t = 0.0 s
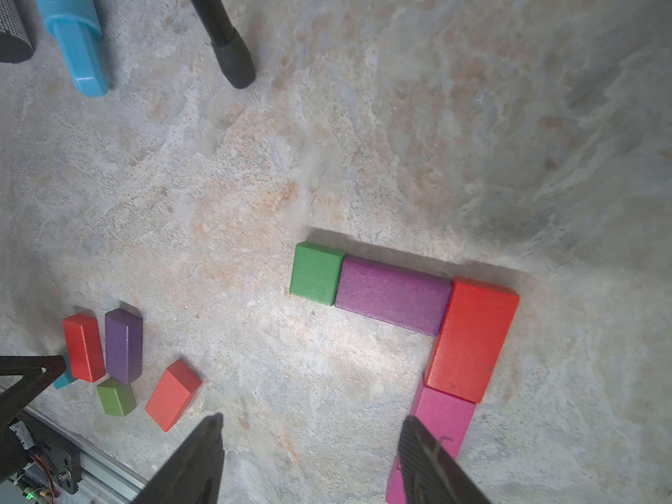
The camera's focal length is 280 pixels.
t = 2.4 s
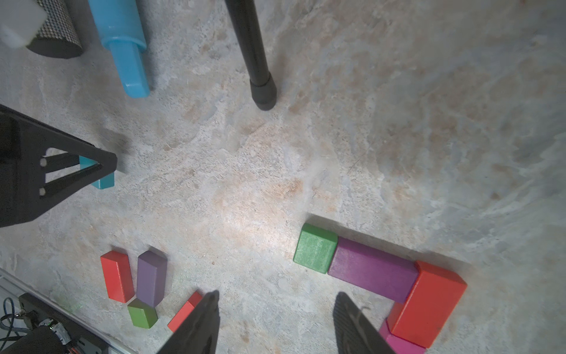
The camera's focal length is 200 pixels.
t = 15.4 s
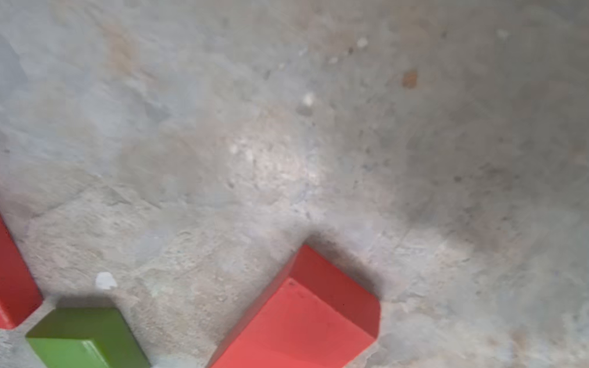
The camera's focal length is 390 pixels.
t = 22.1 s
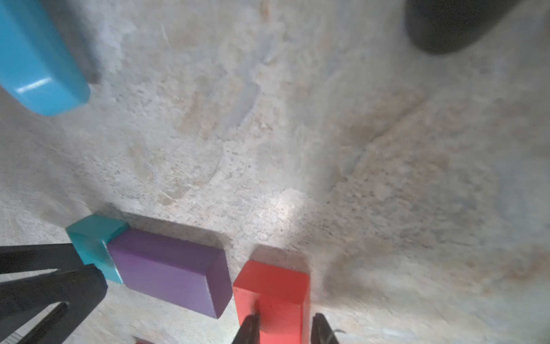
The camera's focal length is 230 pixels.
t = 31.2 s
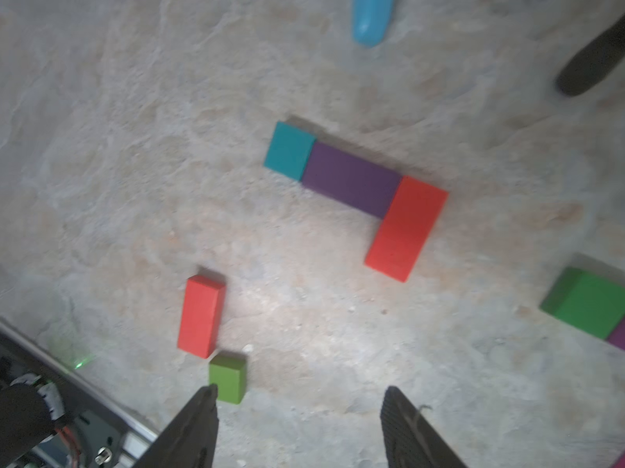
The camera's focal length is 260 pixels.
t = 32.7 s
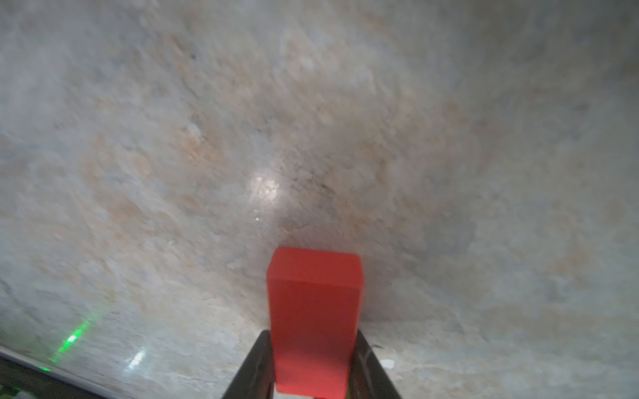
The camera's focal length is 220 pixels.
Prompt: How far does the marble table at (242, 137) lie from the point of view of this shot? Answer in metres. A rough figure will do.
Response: 0.07

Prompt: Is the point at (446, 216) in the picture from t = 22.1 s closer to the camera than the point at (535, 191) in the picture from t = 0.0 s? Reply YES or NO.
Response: YES

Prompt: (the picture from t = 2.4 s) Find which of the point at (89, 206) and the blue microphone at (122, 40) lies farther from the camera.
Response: point at (89, 206)

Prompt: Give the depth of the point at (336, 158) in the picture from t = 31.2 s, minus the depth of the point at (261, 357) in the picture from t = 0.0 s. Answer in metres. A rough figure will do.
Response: -0.04

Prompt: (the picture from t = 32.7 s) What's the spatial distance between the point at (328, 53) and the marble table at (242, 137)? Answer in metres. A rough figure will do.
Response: 0.03

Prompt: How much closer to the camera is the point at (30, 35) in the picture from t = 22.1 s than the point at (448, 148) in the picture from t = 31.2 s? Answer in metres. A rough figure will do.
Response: 0.11

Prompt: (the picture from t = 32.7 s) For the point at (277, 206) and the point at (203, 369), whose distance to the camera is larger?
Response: point at (203, 369)

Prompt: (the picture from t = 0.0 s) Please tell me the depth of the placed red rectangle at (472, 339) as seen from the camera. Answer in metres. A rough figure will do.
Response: 0.16

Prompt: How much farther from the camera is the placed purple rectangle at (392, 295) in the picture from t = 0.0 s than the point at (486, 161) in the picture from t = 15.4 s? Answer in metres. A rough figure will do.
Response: 0.07

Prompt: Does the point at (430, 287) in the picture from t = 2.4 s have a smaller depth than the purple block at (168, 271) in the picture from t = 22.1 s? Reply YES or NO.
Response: NO

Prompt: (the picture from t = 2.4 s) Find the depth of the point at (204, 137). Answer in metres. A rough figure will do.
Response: 0.19

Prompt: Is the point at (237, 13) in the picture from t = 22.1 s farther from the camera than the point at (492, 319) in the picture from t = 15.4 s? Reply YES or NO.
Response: NO

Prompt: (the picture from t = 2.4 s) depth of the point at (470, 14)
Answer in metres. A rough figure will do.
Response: 0.12

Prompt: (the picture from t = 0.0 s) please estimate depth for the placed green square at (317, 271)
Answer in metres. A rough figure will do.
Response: 0.17

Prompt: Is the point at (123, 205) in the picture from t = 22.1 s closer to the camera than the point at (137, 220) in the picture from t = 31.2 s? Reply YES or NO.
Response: YES

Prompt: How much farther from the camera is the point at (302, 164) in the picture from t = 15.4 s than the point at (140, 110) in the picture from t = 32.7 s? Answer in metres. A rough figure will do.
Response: 0.04

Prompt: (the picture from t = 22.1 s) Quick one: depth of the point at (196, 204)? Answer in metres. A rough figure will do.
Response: 0.10

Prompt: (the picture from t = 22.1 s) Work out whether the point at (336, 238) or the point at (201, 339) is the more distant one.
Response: point at (201, 339)

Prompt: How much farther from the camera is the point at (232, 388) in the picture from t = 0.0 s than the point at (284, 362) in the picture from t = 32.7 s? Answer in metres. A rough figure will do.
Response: 0.15

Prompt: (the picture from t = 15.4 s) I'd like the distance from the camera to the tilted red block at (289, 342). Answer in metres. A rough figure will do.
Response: 0.11

